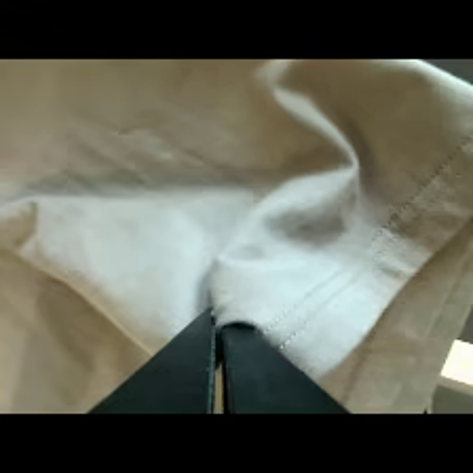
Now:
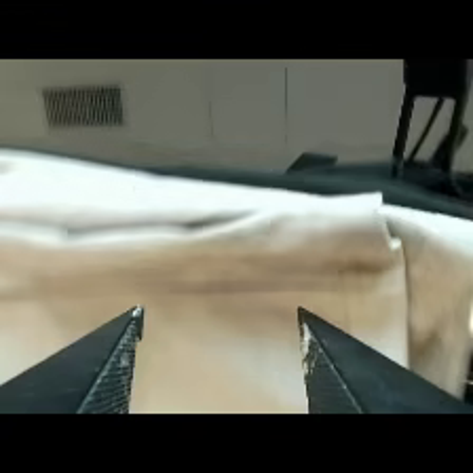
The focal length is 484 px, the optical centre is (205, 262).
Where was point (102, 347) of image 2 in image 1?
on the gripper
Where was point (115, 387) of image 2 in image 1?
on the gripper
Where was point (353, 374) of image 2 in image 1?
on the gripper
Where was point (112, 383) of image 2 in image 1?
on the gripper
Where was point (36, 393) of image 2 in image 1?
on the gripper
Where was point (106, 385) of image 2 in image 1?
on the gripper
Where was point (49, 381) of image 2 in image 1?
on the gripper
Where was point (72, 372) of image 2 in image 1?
on the gripper
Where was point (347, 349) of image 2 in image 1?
on the gripper
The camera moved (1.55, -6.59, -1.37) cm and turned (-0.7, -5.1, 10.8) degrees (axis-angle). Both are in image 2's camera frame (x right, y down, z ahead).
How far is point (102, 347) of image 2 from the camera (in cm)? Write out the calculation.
Match in image 1: it moves with the camera, so can't triangulate
Depth by eye ≈ 13.1 cm
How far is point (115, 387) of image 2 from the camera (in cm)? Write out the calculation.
Match in image 1: it moves with the camera, so can't triangulate
Depth by eye ≈ 13.8 cm
